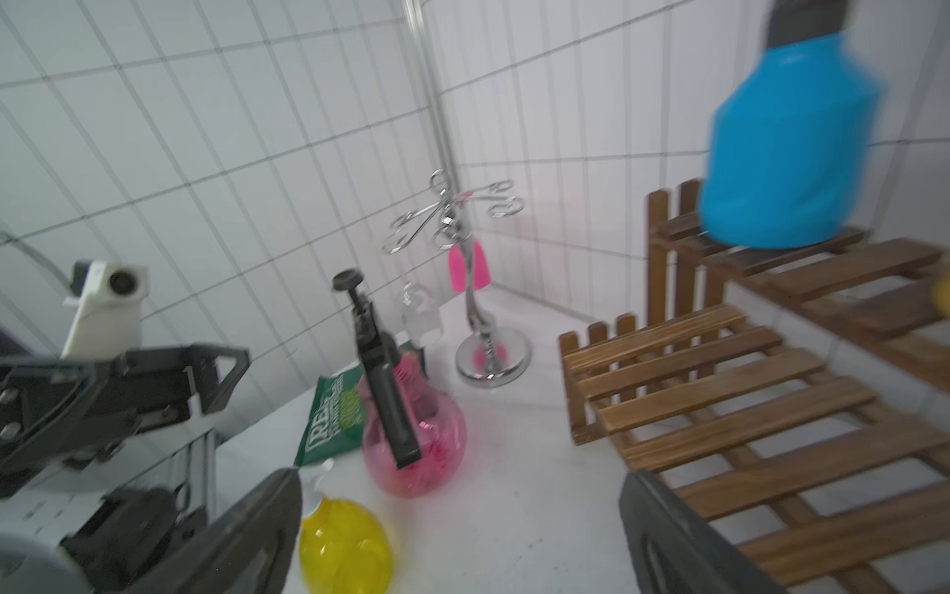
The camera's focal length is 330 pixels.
If the only one of the pink sprayer at (413,436) and the blue bottle at (793,124) left unmoved is the one nearest the lens, is the blue bottle at (793,124) left unmoved?
1. no
2. yes
=> 2
If a radar at the camera scanned the scene, which of the blue bottle at (793,124) or the pink sprayer at (413,436) would give the shorter echo delay?
1. the pink sprayer
2. the blue bottle
=> 2
After turning the image a quarter turn counterclockwise, would the pink sprayer at (413,436) sit above or below the blue bottle at (793,124)?
1. below
2. above
=> 1
From the camera's view, the space between the blue bottle at (793,124) and the pink sprayer at (413,436) lies on which side of the blue bottle at (793,124), right or left?
1. right
2. left
=> 2
Treating the image as a 2D array with row 0 at the bottom, is the blue bottle at (793,124) in a higher-numbered row than the pink sprayer at (413,436)?
1. no
2. yes
=> 2
